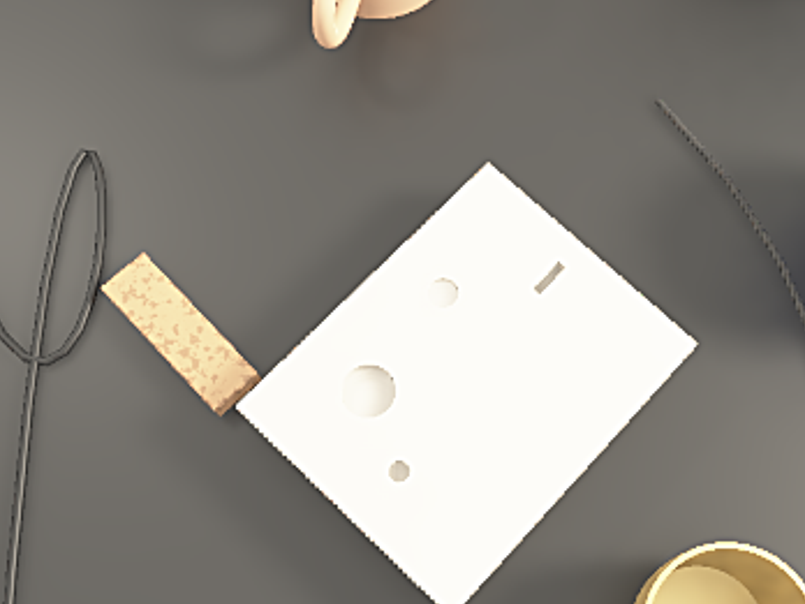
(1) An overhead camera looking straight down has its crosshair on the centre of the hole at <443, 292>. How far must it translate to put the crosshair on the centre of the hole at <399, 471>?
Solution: 0.078 m.
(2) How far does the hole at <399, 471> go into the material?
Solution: 0.005 m.
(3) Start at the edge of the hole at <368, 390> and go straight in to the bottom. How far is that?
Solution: 0.007 m.
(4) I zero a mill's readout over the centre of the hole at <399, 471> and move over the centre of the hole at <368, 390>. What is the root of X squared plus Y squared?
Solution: 0.036 m.
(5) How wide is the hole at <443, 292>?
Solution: 0.013 m.
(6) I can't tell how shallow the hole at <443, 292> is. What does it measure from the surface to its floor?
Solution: 0.004 m.
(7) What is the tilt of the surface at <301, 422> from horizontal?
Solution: 0°.
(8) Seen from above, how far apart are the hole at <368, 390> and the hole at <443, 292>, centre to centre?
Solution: 0.053 m.
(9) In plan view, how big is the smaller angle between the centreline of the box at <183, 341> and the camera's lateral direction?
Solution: 47°.
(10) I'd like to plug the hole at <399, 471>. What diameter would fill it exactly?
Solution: 0.009 m.
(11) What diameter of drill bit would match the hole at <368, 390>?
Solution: 0.023 m.
